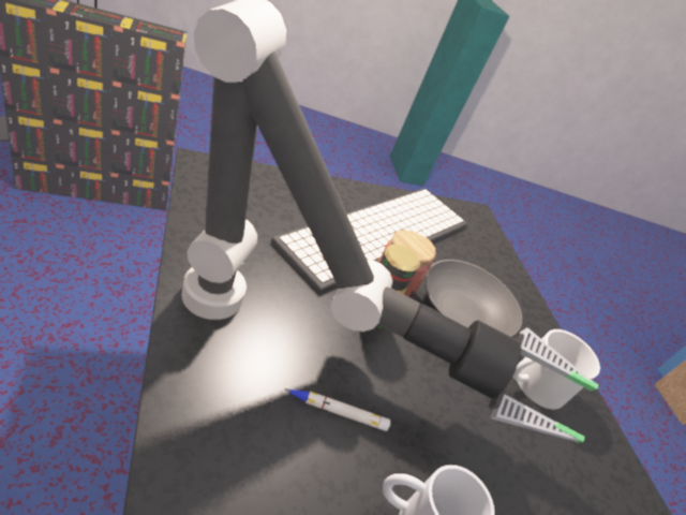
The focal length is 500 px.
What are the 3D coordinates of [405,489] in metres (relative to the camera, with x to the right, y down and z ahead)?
(0.074, 0.275, 0.586)

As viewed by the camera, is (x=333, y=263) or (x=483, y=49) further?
(x=483, y=49)

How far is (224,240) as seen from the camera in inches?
23.88

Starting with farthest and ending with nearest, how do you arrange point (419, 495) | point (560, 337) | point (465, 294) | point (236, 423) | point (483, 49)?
point (483, 49) > point (465, 294) > point (560, 337) > point (236, 423) > point (419, 495)

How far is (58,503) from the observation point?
41.95 inches

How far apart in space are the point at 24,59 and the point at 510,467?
62.87 inches

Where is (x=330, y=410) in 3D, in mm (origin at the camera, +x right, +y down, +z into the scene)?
(-16, 192, 624)

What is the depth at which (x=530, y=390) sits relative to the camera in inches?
29.72

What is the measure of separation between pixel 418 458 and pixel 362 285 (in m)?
0.229

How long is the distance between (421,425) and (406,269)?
20.8cm

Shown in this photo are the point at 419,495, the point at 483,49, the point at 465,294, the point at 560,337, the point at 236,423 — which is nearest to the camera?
the point at 419,495

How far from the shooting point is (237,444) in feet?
1.843

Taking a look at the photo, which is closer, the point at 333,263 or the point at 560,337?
the point at 333,263

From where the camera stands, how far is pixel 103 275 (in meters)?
1.542

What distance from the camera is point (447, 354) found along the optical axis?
2.009 feet

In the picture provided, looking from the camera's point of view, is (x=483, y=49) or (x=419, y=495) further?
(x=483, y=49)

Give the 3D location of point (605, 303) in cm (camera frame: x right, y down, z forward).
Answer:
(124.0, 21.6, 234.3)

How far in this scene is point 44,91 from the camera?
4.852 feet

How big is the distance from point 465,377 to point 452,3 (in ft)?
7.810

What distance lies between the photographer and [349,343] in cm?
72.5

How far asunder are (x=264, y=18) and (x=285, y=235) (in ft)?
1.369

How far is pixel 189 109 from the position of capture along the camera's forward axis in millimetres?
2427

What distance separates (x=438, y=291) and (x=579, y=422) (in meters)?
0.294
